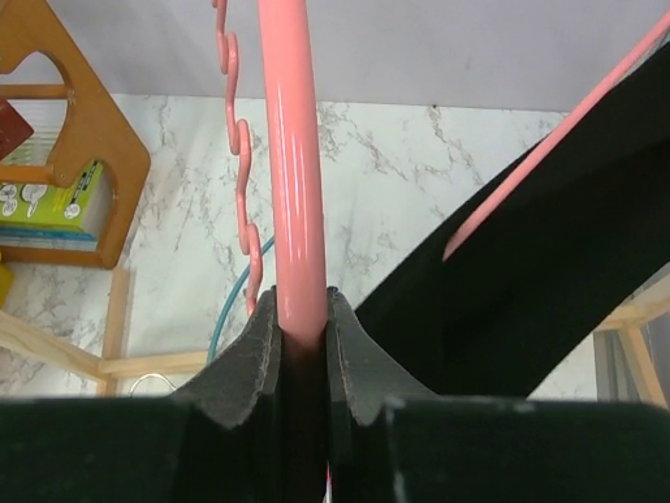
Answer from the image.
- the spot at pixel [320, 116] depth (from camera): 76 centimeters
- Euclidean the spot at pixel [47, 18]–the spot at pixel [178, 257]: 31 centimeters
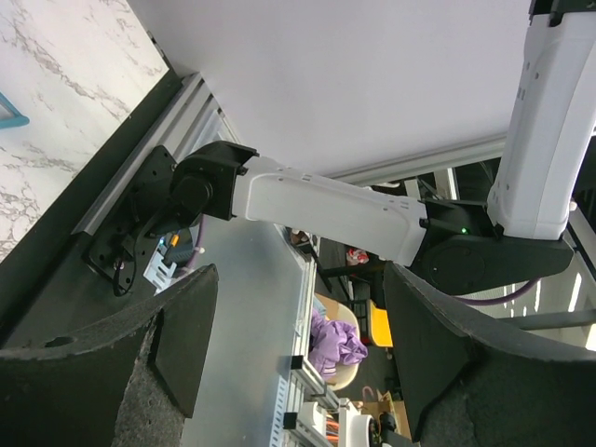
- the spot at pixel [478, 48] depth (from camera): 56 centimeters
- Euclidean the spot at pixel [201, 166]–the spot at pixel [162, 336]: 30 centimeters
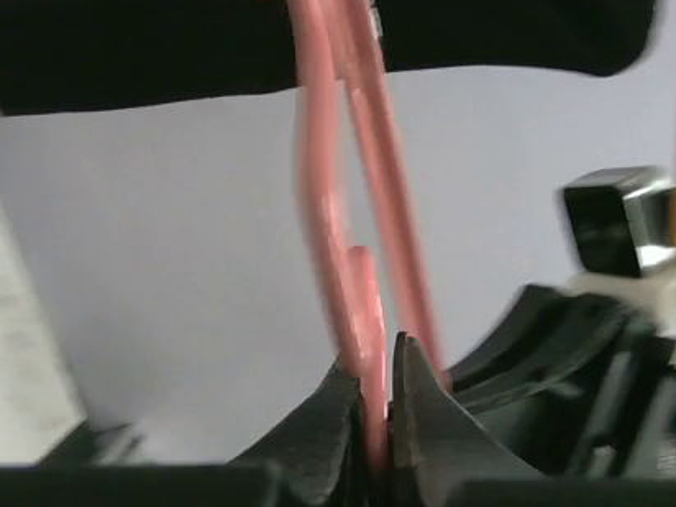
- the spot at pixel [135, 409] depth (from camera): 61 centimeters
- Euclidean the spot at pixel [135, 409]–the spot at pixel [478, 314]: 33 centimeters
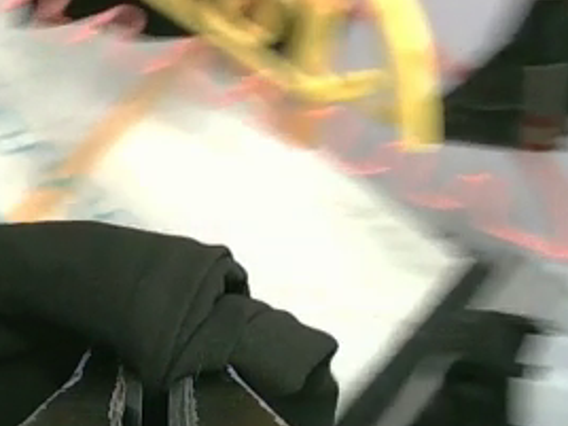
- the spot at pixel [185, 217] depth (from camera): 81 centimeters
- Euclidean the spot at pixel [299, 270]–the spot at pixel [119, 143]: 23 centimeters
